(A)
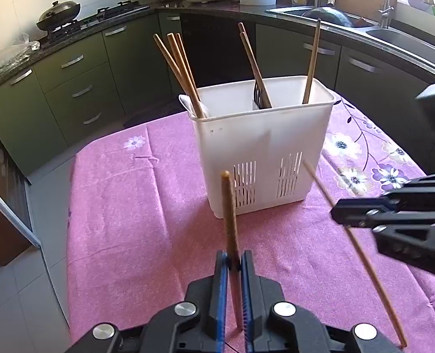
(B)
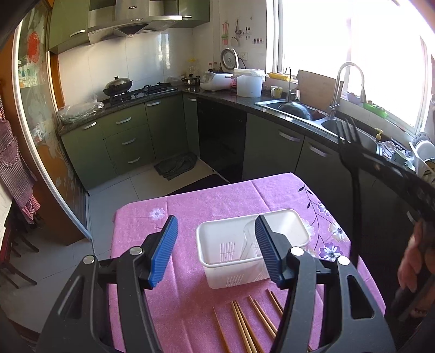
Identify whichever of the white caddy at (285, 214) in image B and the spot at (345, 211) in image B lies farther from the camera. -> spot at (345, 211) in image B
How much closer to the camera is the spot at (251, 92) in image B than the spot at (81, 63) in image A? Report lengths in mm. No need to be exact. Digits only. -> 239
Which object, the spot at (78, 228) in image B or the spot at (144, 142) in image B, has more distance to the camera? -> spot at (144, 142) in image B
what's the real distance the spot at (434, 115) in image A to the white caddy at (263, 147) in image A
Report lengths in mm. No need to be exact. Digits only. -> 173
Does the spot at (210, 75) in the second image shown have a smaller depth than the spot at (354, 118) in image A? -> no
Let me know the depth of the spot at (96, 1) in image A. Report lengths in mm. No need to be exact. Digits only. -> 1544
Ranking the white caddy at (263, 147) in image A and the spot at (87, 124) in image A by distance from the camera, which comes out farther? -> spot at (87, 124) in image A
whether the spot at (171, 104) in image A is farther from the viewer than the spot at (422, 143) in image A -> yes
